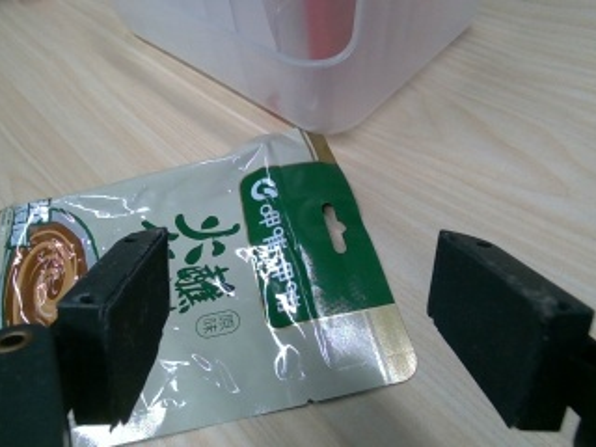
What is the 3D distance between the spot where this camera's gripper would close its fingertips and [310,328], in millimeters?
54

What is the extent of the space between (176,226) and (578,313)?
148mm

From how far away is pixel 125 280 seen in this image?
71 millimetres

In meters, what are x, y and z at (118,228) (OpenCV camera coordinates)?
(-0.080, 0.002, 0.174)

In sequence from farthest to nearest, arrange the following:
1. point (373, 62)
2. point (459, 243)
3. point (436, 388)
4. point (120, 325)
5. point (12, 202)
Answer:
point (12, 202) → point (373, 62) → point (436, 388) → point (459, 243) → point (120, 325)

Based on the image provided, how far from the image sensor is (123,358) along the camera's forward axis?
0.224ft

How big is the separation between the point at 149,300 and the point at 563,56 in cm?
24.1

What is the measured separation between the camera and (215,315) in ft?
0.521

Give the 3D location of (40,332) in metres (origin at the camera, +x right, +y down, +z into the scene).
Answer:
(-0.042, 0.018, 0.061)

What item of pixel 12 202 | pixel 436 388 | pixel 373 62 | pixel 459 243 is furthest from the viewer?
pixel 12 202

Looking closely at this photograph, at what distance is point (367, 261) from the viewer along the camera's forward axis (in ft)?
0.549

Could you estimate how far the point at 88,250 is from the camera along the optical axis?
0.551ft

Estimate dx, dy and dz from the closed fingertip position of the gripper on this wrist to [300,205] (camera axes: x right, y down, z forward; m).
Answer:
(0.003, -0.014, 0.066)

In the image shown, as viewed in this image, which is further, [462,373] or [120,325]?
[462,373]

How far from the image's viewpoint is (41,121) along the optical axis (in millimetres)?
248

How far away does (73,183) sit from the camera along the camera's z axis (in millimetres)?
214

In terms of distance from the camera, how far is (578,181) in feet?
0.590

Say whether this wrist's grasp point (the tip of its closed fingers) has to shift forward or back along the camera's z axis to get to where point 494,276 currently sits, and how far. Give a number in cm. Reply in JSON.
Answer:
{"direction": "back", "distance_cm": 3.3}

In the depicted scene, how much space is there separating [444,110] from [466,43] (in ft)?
0.183

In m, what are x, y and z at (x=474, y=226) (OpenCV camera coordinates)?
(0.072, 0.001, 0.174)

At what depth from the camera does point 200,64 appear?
23.7 cm

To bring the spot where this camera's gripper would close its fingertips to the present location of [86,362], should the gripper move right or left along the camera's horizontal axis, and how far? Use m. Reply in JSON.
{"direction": "left", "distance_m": 0.032}

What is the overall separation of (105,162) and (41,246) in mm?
70

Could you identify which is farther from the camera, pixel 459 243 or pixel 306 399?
pixel 306 399

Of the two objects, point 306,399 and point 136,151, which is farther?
point 136,151

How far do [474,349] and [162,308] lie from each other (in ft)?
0.218

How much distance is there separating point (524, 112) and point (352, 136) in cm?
8.1
